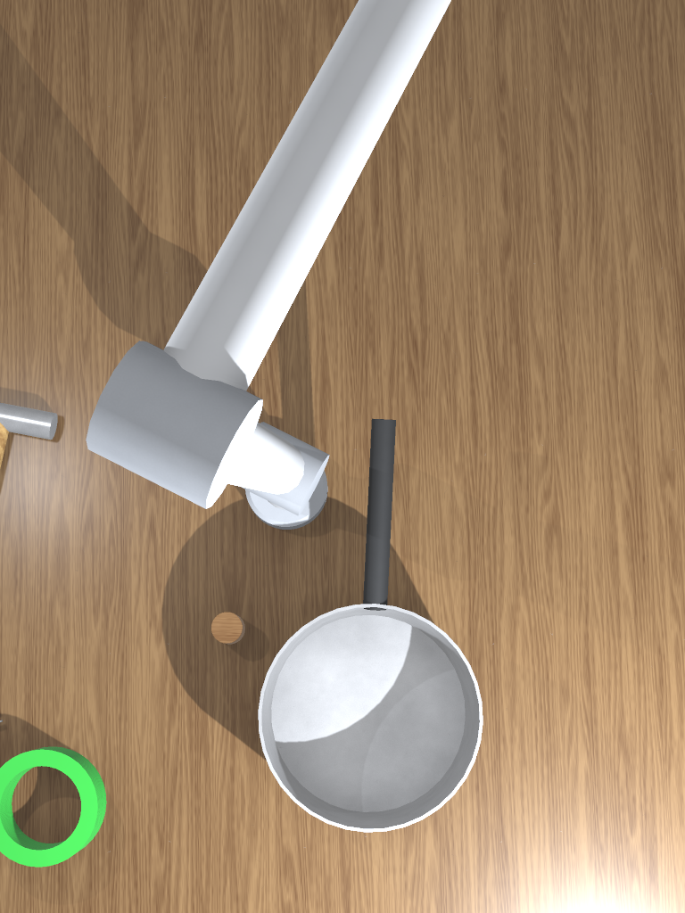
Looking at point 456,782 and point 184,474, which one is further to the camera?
point 456,782

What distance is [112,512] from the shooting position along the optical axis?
1.369 metres

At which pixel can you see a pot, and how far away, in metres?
(371, 697), 1.337 metres

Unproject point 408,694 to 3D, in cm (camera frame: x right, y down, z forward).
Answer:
(6.4, 23.0, 133.8)

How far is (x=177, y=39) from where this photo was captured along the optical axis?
1.444 metres

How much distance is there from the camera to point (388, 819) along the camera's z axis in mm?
1256

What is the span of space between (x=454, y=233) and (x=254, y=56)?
0.281m

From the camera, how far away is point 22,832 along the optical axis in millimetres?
1321

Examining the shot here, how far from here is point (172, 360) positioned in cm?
67.4

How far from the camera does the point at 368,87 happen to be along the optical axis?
0.741 m

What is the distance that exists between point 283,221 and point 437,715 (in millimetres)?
741

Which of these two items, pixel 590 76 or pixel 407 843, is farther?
pixel 590 76

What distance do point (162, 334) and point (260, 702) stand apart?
397 millimetres

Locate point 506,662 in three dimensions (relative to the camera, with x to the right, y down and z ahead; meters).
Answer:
(0.160, 0.201, 1.346)

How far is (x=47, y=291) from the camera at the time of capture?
4.602 feet

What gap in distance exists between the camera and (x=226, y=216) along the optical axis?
1.415 m

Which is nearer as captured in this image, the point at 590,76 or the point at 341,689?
the point at 341,689

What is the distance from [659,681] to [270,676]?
38.7cm
